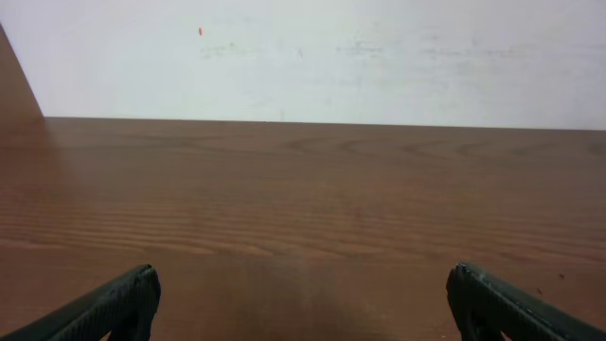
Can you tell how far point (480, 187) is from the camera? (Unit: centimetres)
43 cm

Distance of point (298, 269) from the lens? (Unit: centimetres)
30 cm

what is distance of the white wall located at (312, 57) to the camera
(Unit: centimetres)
53 cm

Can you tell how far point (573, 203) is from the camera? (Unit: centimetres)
40 cm

